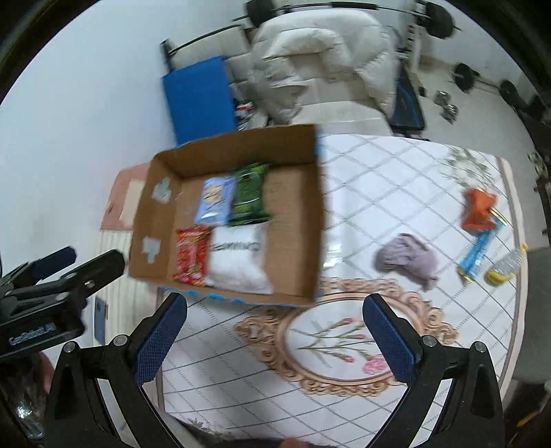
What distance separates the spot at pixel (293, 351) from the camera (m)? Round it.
0.33 meters.
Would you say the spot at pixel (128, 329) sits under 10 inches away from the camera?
Nope.
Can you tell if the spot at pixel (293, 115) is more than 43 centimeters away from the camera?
Yep.
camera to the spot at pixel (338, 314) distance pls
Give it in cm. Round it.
33 centimeters.
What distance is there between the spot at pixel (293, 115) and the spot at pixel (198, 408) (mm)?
1062 millimeters.
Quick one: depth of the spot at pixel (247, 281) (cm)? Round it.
32 centimeters.
